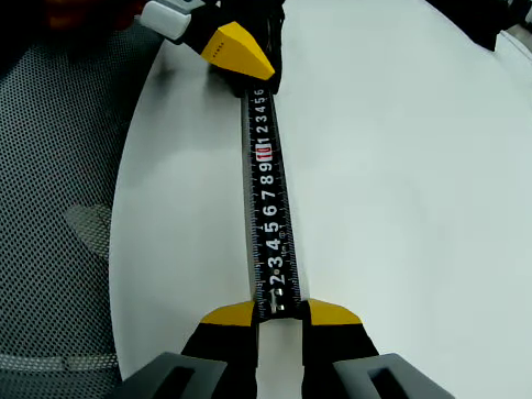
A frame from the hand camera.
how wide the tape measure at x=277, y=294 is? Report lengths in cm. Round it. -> 2
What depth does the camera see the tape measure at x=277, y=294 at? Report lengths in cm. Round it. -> 11
